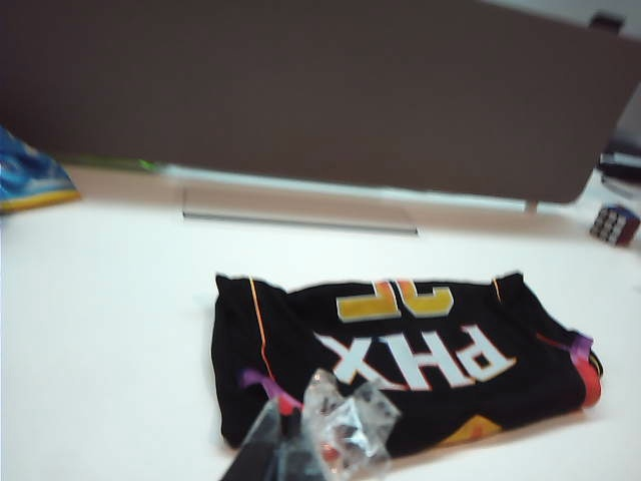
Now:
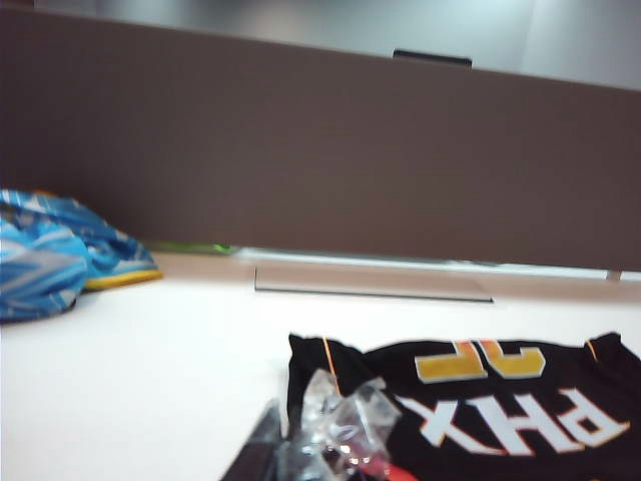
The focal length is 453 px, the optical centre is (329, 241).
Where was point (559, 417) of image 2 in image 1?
[457, 353]
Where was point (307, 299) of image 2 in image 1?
[238, 228]
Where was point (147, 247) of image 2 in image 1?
[62, 161]
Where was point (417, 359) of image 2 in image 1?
[338, 299]
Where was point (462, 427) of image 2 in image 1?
[372, 364]
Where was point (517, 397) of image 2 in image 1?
[424, 334]
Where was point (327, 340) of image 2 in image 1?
[253, 280]
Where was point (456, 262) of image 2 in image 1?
[388, 188]
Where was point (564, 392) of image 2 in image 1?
[466, 329]
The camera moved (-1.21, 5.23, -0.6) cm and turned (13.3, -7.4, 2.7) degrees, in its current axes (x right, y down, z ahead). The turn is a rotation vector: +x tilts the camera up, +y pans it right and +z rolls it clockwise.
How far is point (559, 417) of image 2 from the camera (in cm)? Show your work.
Same point in image 1: (457, 353)
Lens distortion: small
With the camera's turn undone = (457, 353) rotated by (-13.3, 7.4, -2.7) degrees = (547, 474)
Parallax in y = 474 − 417 = 57 px
Pixels from centre = 474 − 241 = 233 px
Depth = (focal length × move down − pixels from centre × move ahead) / parallax = (453 × 5.23 − 233 × (-0.6)) / 57 = (2369.19 − (-139.8)) / 57 = 2508.99 / 57 = 44.0 cm
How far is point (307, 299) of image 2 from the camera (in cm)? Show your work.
Same point in image 1: (238, 228)
Lens distortion: small
With the camera's turn undone = (238, 228) rotated by (-13.3, 7.4, -2.7) degrees = (299, 337)
Parallax in y = 337 − 299 = 38 px
Pixels from centre = 337 − 241 = 96 px
Depth = (focal length × move down − pixels from centre × move ahead) / parallax = (453 × 5.23 − 96 × (-0.6)) / 38 = (2369.19 − (-57.6)) / 38 = 2426.79 / 38 = 63.9 cm
